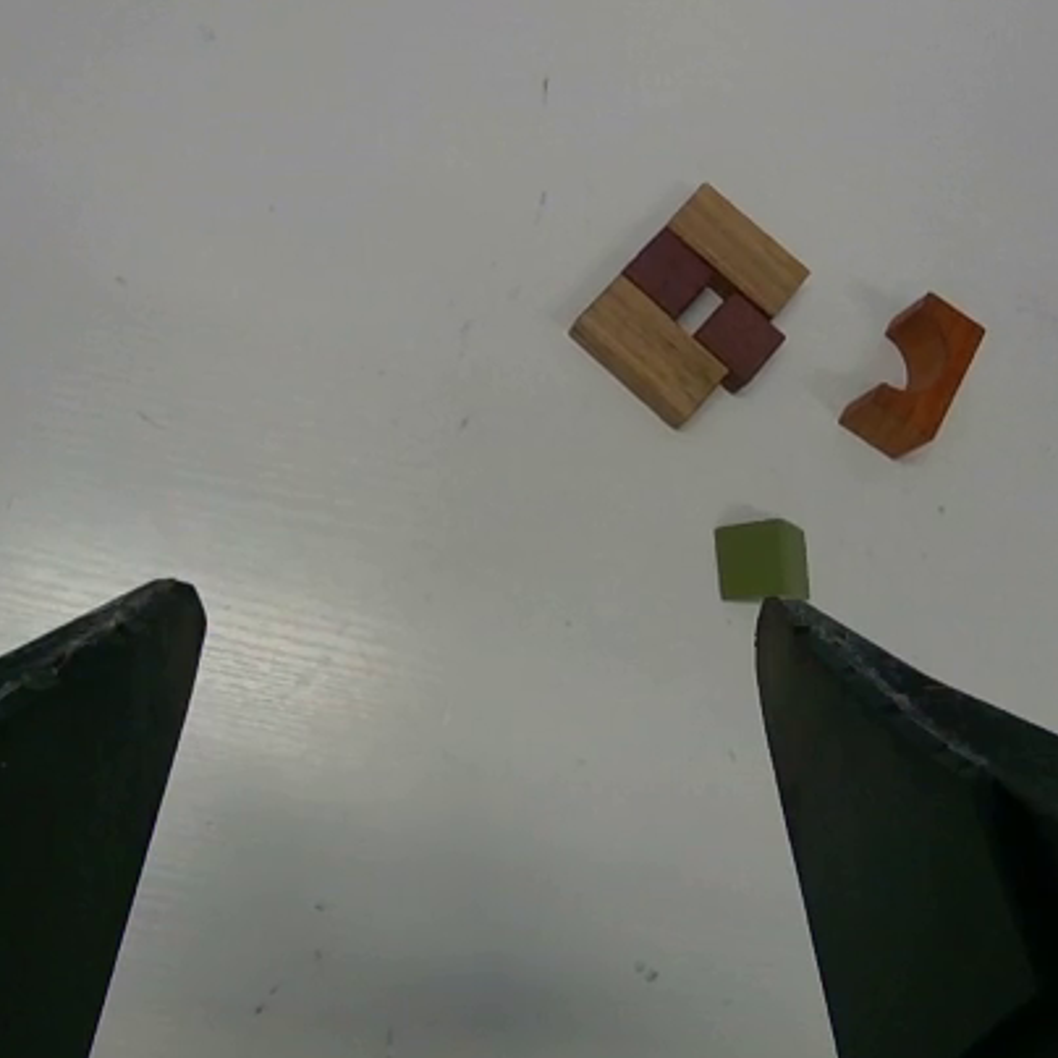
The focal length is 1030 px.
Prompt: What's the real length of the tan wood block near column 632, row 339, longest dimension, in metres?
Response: 0.058m

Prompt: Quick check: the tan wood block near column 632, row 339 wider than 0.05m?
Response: no

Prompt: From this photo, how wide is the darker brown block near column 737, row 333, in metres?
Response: 0.029m

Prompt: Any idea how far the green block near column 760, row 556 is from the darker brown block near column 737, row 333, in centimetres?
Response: 9.1cm

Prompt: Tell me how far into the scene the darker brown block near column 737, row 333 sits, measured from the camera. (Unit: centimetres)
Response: 41.8cm

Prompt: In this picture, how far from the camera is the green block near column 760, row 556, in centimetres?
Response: 39.9cm

